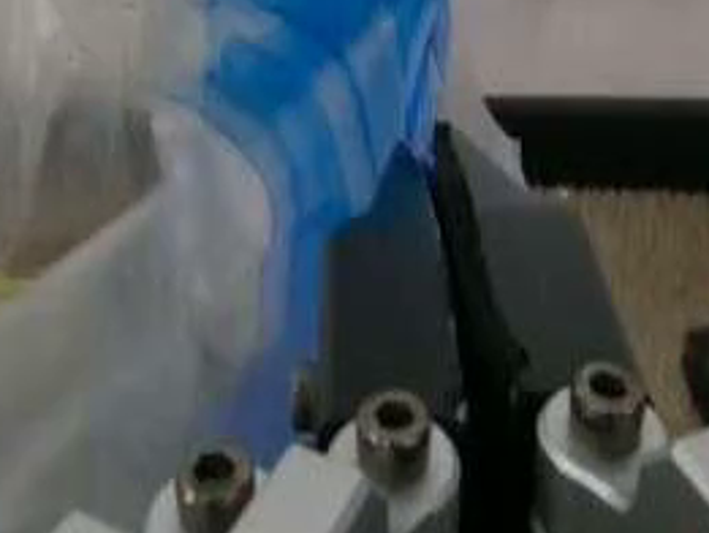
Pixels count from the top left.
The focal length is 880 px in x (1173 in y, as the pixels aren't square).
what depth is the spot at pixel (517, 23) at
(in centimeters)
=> 51.0 centimeters.
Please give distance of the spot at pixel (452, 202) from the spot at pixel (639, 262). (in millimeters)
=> 429 millimeters.
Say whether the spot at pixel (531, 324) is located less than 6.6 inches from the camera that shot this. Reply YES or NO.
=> YES.
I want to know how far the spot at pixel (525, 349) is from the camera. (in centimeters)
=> 9.4 centimeters.
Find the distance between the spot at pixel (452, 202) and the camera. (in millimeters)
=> 119 millimeters.
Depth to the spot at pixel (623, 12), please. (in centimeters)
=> 49.3 centimeters.
